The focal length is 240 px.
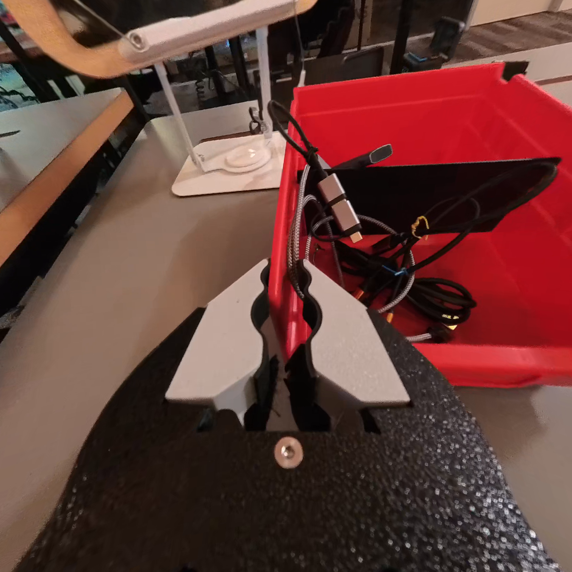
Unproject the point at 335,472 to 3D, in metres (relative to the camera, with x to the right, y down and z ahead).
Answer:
(0.010, 0.036, 0.047)

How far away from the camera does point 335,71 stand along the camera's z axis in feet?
1.55

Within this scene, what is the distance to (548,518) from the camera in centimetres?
13.2

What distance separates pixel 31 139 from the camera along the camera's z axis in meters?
0.40

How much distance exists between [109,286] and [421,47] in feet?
13.05

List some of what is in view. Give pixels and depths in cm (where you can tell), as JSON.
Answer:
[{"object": "usb-c cables", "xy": [433, 294]}, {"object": "black divider", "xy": [433, 192], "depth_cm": 20.3}, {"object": "grey desk", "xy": [154, 247], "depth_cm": 30.7}, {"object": "red bin", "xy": [433, 123], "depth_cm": 27.6}]

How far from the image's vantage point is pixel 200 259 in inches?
11.15

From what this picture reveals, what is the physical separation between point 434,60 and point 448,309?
477 millimetres

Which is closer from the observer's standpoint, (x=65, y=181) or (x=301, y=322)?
(x=301, y=322)

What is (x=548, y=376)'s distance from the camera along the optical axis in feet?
0.39

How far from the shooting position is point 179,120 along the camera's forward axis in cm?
32.0

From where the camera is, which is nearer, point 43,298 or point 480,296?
point 480,296

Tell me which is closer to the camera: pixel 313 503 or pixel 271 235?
pixel 313 503

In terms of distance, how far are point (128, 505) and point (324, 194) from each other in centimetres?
19.7

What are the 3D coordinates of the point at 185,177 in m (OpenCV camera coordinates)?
(-0.163, -0.177, 0.391)

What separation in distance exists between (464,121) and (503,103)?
1.77 inches

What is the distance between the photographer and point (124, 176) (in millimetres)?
426

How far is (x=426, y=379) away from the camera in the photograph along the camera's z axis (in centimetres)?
6.9
